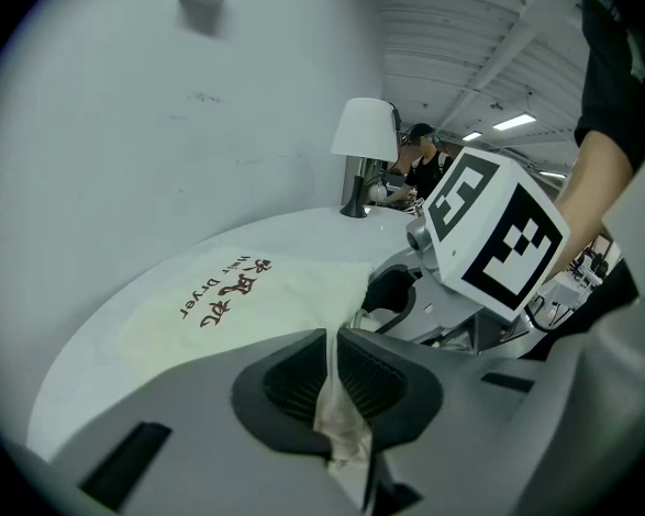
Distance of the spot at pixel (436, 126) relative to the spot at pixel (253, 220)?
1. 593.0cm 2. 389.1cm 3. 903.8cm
1
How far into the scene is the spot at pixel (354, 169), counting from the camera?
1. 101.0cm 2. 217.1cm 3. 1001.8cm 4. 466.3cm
1
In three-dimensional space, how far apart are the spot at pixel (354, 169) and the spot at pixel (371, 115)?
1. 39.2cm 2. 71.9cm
2
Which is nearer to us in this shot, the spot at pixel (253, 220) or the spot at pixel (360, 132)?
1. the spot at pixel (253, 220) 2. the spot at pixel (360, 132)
2
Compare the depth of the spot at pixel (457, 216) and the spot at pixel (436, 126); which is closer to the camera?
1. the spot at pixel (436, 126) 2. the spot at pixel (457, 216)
2
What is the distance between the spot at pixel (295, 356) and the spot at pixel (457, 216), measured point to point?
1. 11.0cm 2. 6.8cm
1
